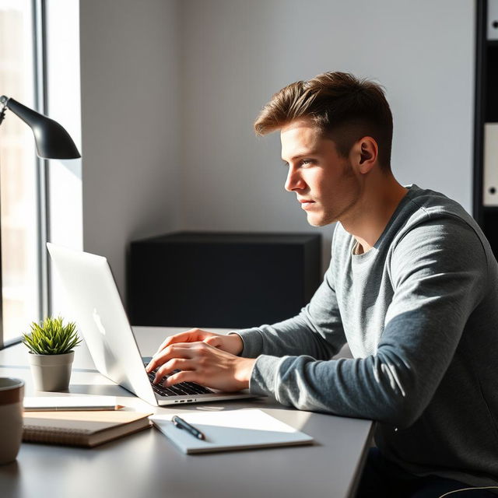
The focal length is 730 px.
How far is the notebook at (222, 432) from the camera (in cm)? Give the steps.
Edges: (151, 416), (312, 442)
Real span parallel to the image plane: about 23.1 cm
Apparent span = sqrt((312 - 151)^2 + (442 - 416)^2) = 163 px
Depth = focal length * real span / apparent span = 730 * 23.1 / 163 = 103.5 cm
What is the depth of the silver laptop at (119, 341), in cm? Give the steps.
Edges: (47, 242), (217, 401)
Real span parallel to the image plane: about 38.7 cm
Apparent span = sqrt((217 - 47)^2 + (401 - 242)^2) = 233 px
Depth = focal length * real span / apparent span = 730 * 38.7 / 233 = 121.2 cm
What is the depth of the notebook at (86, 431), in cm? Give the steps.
Edges: (23, 427), (150, 426)
Real span parallel to the image plane: about 18.0 cm
Apparent span = sqrt((150 - 23)^2 + (427 - 426)^2) = 127 px
Depth = focal length * real span / apparent span = 730 * 18.0 / 127 = 103.5 cm
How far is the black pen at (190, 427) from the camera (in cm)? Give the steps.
Edges: (171, 418), (205, 438)
Real span parallel to the image plane: about 5.7 cm
Apparent span = sqrt((205 - 171)^2 + (438 - 418)^2) = 39 px
Depth = focal length * real span / apparent span = 730 * 5.7 / 39 = 106.7 cm
